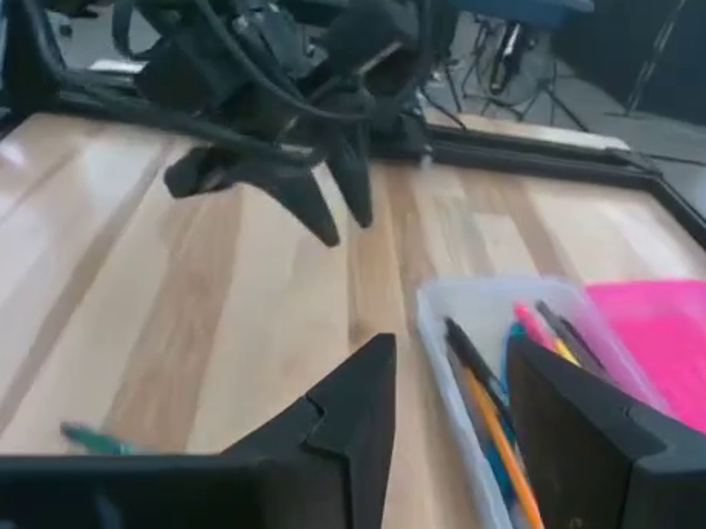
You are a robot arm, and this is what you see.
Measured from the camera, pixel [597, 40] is 143.4 inches away.
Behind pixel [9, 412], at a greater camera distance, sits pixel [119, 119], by 11.3 inches.
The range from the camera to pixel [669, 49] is 126.6 inches.
